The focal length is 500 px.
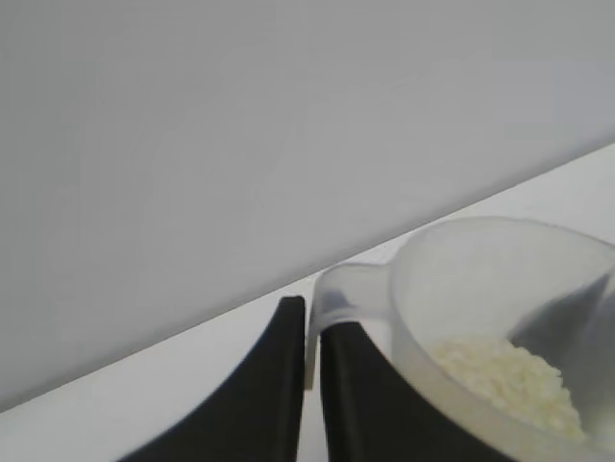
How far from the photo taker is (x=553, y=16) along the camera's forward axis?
1.299 feet

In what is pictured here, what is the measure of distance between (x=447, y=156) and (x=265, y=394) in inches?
15.02

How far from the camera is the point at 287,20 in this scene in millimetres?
304

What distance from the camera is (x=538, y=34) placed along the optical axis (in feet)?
1.31

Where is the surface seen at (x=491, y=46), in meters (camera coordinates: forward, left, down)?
(0.392, -0.139, -0.134)

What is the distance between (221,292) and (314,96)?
16.3 cm

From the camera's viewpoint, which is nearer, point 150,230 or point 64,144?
point 64,144

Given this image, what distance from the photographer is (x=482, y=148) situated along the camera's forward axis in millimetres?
446

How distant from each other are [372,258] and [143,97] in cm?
22.4

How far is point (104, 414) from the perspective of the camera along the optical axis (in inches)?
12.35

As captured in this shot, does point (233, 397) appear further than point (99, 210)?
No

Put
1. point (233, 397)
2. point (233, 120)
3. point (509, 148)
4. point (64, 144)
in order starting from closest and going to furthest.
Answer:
point (233, 397)
point (64, 144)
point (233, 120)
point (509, 148)

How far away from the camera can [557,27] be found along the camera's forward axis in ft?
1.32

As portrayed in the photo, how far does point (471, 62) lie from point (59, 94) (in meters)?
0.29

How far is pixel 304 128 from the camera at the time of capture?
349 millimetres

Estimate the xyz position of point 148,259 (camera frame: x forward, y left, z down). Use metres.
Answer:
(0.337, 0.112, 0.028)

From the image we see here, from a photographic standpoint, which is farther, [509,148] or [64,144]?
[509,148]

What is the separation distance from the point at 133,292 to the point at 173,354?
52mm

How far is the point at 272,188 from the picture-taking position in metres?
0.36

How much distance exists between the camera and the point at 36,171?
27.3cm

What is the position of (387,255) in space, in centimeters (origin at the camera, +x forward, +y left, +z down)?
(42.4, -6.3, 3.2)

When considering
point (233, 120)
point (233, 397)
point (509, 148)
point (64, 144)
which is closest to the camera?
point (233, 397)
